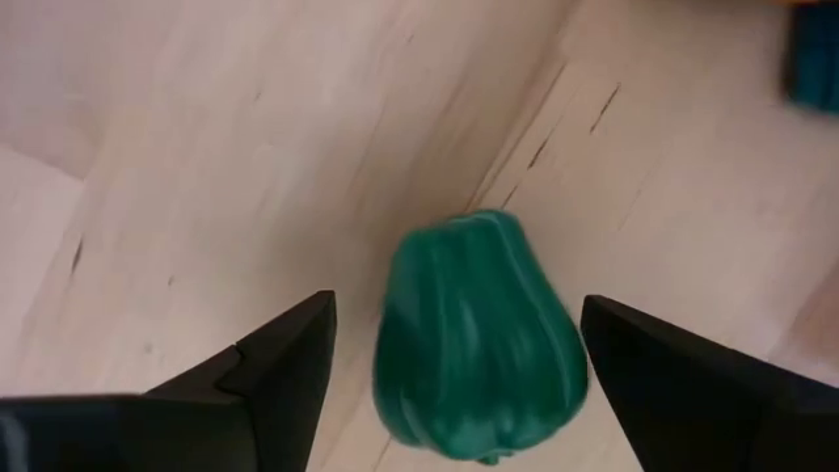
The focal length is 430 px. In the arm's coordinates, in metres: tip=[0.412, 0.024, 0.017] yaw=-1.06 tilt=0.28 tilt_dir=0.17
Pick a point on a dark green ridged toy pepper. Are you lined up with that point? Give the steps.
Dark green ridged toy pepper: pixel (477, 333)
Spot straight below the gripper: (459, 314)
Offset right in the picture ≈ 0.001 m
Offset up in the picture ≈ 0.000 m
Picture right, in the arm's axes = (cos(yaw), sin(yaw)) = (cos(-1.06), sin(-1.06)) = (0.489, -0.872)
Picture up, in the arm's axes = (-sin(yaw), cos(yaw)) = (0.872, 0.489)
Move = offset right × picture right + offset up × picture up = 0.001 × (0.489, -0.872) + 0.000 × (0.872, 0.489) = (0.000, -0.001) m
Goal = tip + move = (0.412, 0.024) + (0.000, -0.001) = (0.412, 0.023) m
Distance to move = √(0.000² + (-0.001)²) = 0.001 m
Lined up (within 0.02 m)? 0.001 < 0.02, so yes
